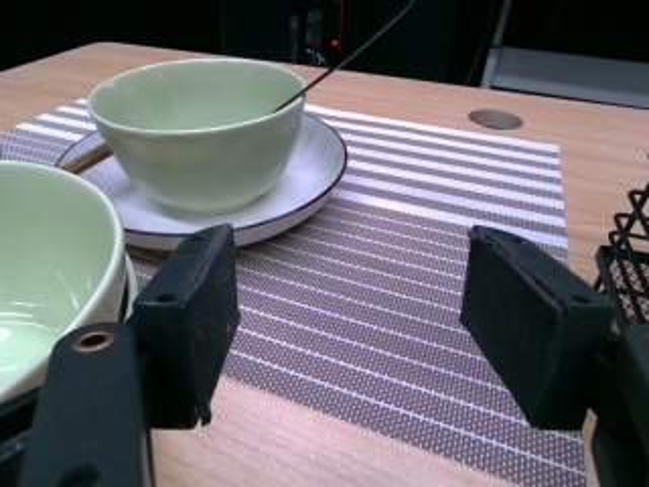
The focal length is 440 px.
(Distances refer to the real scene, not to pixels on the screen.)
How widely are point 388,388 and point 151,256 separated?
0.148 m

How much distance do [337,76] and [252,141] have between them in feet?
1.065

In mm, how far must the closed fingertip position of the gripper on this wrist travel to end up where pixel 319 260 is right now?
132

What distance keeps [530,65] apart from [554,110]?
1399mm

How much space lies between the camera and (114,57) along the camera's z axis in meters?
0.556

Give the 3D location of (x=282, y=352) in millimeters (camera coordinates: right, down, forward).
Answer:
(-18, 48, 194)

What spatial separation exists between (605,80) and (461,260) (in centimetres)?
170.4

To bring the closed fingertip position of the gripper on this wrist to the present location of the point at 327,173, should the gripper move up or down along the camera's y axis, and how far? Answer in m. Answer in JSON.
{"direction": "up", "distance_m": 0.051}

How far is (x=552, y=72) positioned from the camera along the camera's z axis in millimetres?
1604

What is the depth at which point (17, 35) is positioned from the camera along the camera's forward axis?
1106 mm

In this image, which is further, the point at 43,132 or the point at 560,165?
the point at 43,132

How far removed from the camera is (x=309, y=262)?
0.243 m

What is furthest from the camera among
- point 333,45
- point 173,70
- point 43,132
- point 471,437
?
point 333,45

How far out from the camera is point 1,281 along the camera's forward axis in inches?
6.43

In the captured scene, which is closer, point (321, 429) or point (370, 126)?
point (321, 429)

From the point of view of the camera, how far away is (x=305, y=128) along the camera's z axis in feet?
1.049

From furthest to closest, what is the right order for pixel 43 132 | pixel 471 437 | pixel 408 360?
pixel 43 132, pixel 408 360, pixel 471 437

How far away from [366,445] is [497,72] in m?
1.785

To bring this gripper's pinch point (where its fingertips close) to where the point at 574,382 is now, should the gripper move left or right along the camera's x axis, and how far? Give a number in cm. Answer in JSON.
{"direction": "right", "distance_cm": 3.5}

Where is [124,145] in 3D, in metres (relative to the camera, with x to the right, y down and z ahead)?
(-0.097, -0.048, 0.211)

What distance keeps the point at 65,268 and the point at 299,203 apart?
0.468 ft

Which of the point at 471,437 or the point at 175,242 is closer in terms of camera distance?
the point at 471,437

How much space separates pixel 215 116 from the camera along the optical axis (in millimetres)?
302

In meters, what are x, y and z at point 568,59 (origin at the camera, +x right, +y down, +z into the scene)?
(0.865, -0.650, 1.568)

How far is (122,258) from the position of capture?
0.123 meters

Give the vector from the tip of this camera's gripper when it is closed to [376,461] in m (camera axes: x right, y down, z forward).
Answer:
(0.012, 0.071, 0.045)

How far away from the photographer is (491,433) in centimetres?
16.7
